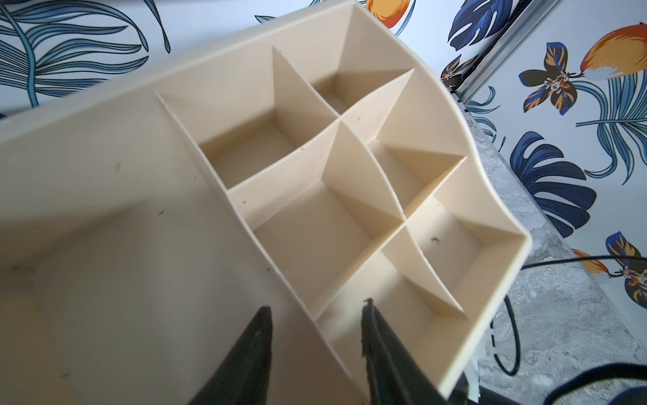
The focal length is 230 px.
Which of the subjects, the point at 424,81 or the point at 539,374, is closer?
the point at 424,81

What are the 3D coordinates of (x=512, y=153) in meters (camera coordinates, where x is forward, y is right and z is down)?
(0.536, 0.460, -0.088)

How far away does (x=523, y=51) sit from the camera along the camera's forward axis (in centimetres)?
46.4

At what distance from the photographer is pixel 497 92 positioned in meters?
0.528

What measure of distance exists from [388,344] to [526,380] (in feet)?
1.400

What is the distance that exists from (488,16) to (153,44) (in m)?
0.565

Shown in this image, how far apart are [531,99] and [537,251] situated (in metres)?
0.295

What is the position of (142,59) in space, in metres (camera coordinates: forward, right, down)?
(0.253, -0.198, -0.140)

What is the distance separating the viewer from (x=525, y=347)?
13.53 inches

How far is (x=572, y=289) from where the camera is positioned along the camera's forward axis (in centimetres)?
39.4

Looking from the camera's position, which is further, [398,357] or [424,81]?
[424,81]

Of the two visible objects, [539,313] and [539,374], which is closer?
[539,374]

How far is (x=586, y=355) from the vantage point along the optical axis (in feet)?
1.158

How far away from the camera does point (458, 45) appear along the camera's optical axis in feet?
1.532

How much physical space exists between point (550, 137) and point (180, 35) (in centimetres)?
66.8

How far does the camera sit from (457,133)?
155 mm

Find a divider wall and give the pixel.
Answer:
[280, 266]

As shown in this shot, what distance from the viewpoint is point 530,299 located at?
0.375 metres
